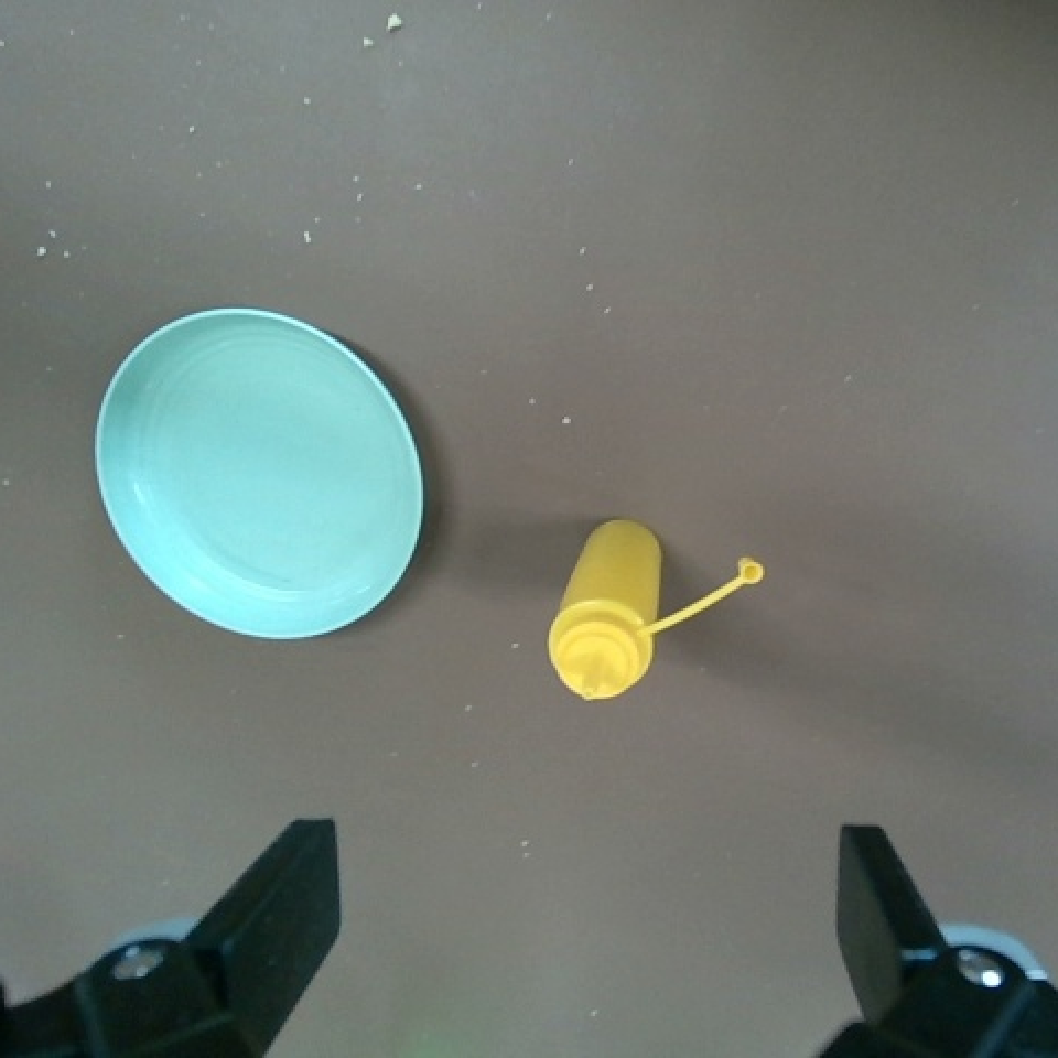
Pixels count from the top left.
the mint-green plate width across	199 mm
closer to camera (the yellow squeeze bottle vs the mint-green plate)	The yellow squeeze bottle
